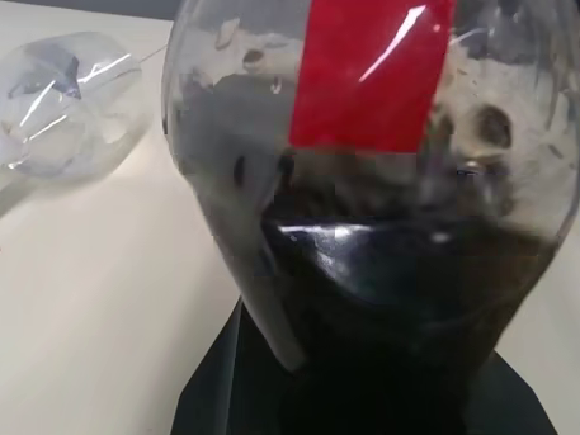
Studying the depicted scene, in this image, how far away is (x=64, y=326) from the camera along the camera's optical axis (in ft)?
0.618

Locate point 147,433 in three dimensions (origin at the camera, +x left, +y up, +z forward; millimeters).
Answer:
(45, -69, 155)

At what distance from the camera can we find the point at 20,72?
0.239 metres

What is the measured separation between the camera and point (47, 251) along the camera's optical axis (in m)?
0.225

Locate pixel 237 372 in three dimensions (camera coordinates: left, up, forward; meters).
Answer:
(0.007, -0.020, 0.065)

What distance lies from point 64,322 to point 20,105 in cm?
10.9

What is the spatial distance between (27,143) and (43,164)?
0.013 meters

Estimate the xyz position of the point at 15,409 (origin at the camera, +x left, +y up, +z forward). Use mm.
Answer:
(89, -63, 159)

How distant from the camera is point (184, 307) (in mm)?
201

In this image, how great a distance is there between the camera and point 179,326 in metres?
0.192

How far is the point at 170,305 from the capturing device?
0.662ft

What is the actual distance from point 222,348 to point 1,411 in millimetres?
130

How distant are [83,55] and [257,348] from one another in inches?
9.30

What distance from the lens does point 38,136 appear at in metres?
0.235

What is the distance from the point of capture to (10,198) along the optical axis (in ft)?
0.843

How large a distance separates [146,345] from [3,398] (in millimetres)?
49

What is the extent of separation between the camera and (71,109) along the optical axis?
24.7 centimetres

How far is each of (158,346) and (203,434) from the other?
5.23 inches
